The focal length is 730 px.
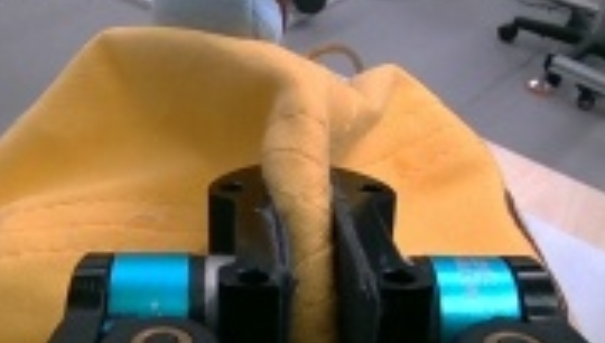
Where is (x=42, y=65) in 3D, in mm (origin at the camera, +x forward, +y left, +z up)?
(1920, 706, 287)

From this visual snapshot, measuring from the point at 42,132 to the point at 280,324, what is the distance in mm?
109

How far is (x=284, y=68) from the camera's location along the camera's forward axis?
14.7 centimetres

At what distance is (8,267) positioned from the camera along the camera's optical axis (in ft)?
0.467

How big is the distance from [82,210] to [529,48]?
98.38 inches

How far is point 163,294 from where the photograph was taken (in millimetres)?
82

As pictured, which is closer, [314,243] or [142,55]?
[314,243]

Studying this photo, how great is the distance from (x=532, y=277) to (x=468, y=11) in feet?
8.852

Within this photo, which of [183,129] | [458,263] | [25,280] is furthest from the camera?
[183,129]

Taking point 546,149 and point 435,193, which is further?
point 546,149

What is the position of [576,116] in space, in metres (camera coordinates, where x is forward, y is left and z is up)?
(2.168, -0.769, 0.156)

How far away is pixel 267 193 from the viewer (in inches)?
4.32

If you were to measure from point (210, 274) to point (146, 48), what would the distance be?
0.092 m

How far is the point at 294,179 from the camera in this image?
0.106 m

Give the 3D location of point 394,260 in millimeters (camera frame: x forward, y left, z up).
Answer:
(86, -10, -10)

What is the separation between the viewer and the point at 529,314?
83 millimetres

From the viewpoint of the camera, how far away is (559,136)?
2.062m

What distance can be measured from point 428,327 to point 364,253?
11 mm

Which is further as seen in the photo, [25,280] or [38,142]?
[38,142]

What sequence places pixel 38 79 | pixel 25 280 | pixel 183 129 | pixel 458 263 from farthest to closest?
pixel 38 79
pixel 183 129
pixel 25 280
pixel 458 263

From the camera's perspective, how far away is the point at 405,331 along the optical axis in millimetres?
81

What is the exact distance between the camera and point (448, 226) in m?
0.163
